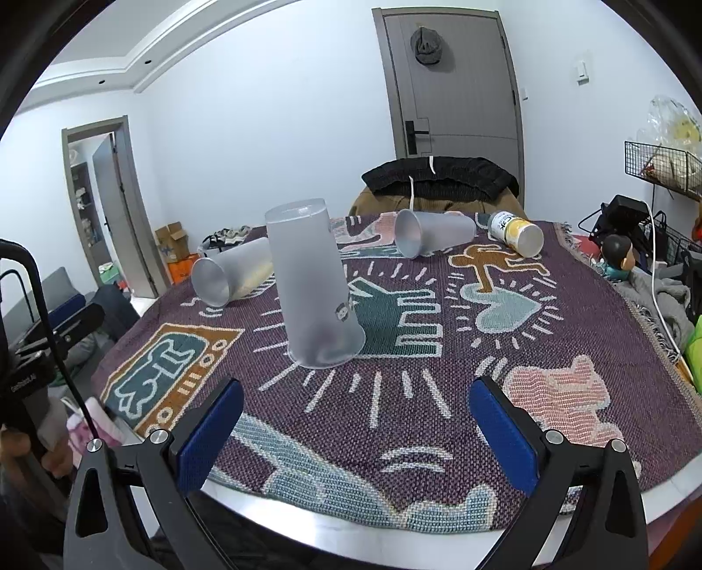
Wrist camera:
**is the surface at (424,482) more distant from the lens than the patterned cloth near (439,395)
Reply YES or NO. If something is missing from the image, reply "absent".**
NO

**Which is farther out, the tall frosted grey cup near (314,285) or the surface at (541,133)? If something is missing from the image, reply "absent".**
The surface at (541,133)

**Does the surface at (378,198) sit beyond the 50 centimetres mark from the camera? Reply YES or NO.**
YES

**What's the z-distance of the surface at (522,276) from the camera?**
36.2 centimetres

